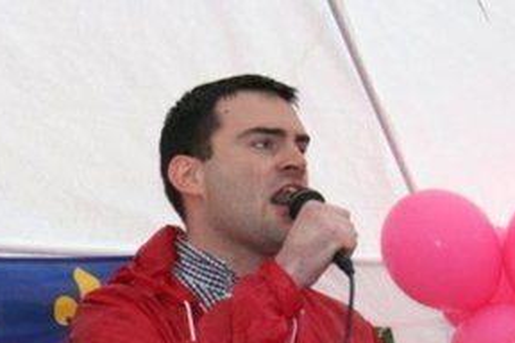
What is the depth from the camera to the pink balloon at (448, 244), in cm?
317.0
